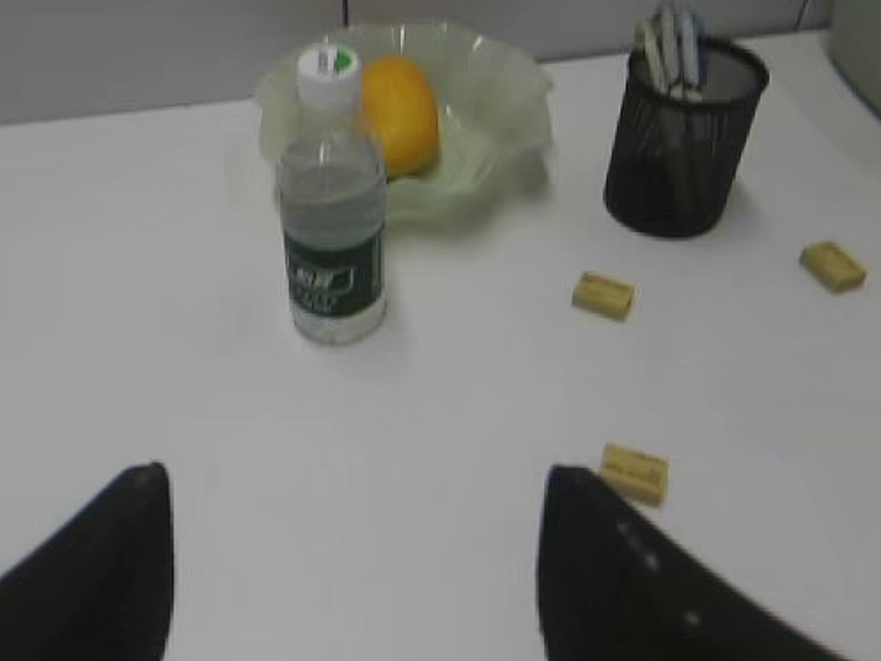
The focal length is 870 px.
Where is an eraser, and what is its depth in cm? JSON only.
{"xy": [600, 295], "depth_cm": 52.8}
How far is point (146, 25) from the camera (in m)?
0.672
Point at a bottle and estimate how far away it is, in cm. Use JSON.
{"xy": [330, 171], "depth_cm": 45.4}
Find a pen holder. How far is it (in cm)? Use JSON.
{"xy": [678, 147], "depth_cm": 53.2}
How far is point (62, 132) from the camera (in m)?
0.708
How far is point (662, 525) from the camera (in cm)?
42.8
